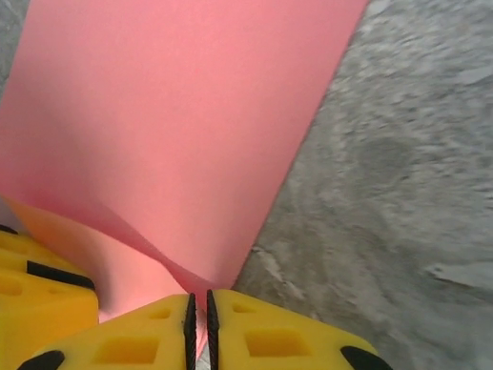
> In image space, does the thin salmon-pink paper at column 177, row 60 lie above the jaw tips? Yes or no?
Yes.
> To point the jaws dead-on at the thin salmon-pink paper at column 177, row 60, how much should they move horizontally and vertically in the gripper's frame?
Move 0.6 centimeters left and 5.6 centimeters up.
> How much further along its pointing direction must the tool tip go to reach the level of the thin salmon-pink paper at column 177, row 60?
3.2 centimeters more.
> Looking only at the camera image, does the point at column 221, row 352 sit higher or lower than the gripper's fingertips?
In the camera image, the point at column 221, row 352 appears lower than the gripper's fingertips.
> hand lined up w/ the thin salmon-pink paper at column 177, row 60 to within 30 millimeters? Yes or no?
no
